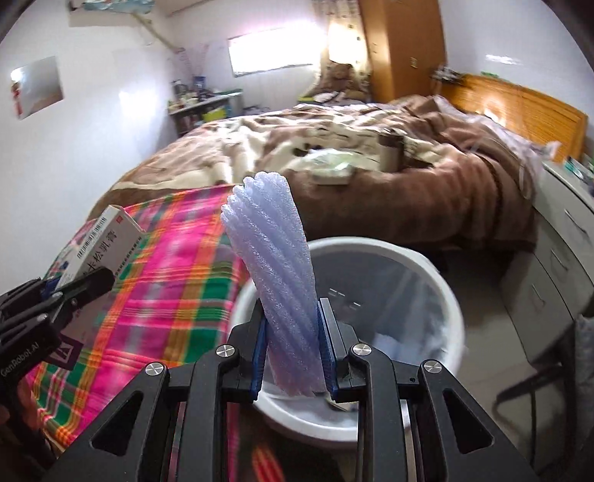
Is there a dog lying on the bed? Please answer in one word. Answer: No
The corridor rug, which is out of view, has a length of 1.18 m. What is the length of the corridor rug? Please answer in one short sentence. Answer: The corridor rug is 1.18 m long.
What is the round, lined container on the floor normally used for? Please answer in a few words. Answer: Holding rubbish
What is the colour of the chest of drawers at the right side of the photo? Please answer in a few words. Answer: Light grey
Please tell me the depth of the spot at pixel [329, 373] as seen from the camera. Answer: 74mm.
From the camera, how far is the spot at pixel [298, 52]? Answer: 1947mm.
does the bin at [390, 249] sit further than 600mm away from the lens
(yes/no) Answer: No.
